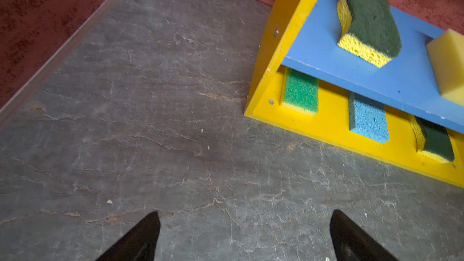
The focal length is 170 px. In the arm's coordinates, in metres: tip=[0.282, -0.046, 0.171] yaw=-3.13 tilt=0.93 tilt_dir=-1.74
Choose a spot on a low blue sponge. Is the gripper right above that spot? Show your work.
Low blue sponge: at (369, 121)
Where the gripper would land: (214, 216)
Offset right in the image ≈ 0.291 m
Offset up in the image ≈ 0.152 m
Image right, in the arm's axes = (cos(yaw), sin(yaw)) = (cos(-3.13), sin(-3.13)) = (-1.000, -0.012)
Image up, in the arm's axes = (-sin(yaw), cos(yaw)) = (0.012, -1.000)
Move = offset right · image right + offset up · image up = 0.291 · (-1.000, -0.012) + 0.152 · (0.012, -1.000) = (-0.289, -0.155) m
Goal = tip + move = (0.282, -0.046) + (-0.289, -0.155) = (-0.007, -0.201) m
Distance to move = √((-0.289)² + (-0.155)²) = 0.328 m
Lined up (within 0.02 m)? 0.328 ≥ 0.02, so no
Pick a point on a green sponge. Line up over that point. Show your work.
Green sponge: at (301, 93)
Where the gripper would land: (214, 216)
Offset right in the image ≈ 0.143 m
Offset up in the image ≈ 0.188 m
Image right, in the arm's axes = (cos(yaw), sin(yaw)) = (cos(-3.13), sin(-3.13)) = (-1.000, -0.012)
Image up, in the arm's axes = (-sin(yaw), cos(yaw)) = (0.012, -1.000)
Move = offset right · image right + offset up · image up = 0.143 · (-1.000, -0.012) + 0.188 · (0.012, -1.000) = (-0.141, -0.190) m
Goal = tip + move = (0.282, -0.046) + (-0.141, -0.190) = (0.141, -0.236) m
Distance to move = √((-0.141)² + (-0.190)²) = 0.237 m
Lined up before the move (within 0.02 m)? 0.237 ≥ 0.02, so no
